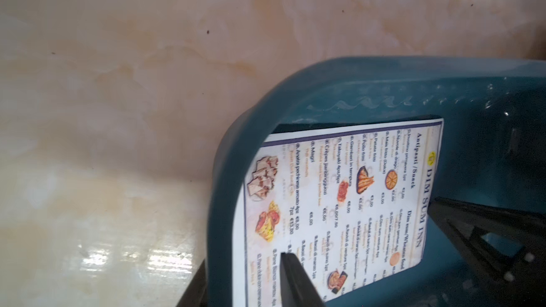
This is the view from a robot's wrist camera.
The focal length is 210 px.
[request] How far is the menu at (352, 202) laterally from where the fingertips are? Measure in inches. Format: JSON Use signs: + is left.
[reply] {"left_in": -3.2}
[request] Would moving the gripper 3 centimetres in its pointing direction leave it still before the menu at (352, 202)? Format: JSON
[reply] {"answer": true}
